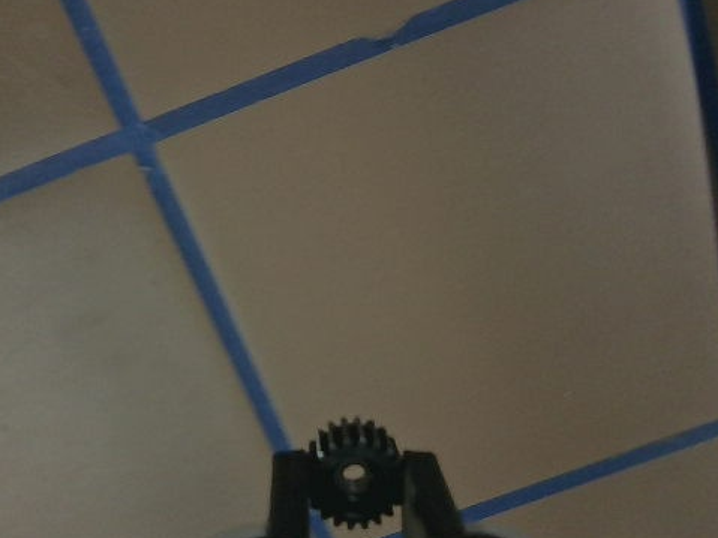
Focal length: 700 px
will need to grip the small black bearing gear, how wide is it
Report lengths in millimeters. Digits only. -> 20
